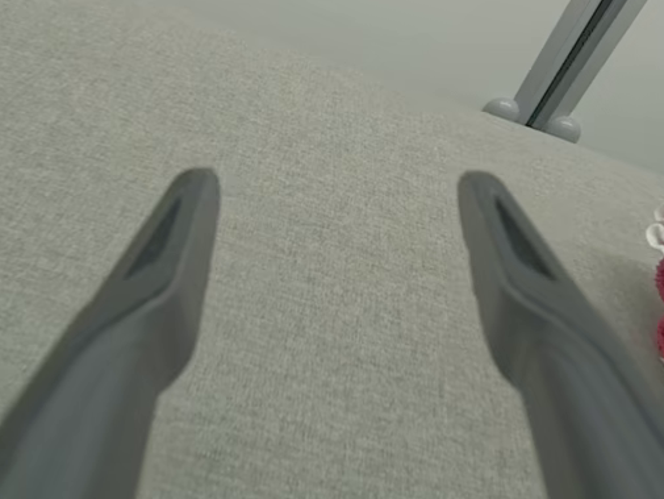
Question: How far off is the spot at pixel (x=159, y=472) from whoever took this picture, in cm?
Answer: approximately 18.4 centimeters

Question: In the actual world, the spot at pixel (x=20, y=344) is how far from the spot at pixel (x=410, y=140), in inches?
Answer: approximately 8.4 inches

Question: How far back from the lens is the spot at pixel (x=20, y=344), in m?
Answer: approximately 0.197 meters

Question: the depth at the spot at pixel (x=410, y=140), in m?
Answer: approximately 0.339 meters

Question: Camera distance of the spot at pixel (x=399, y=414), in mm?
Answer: approximately 216 millimeters

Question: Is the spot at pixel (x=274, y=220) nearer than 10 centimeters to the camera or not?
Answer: nope

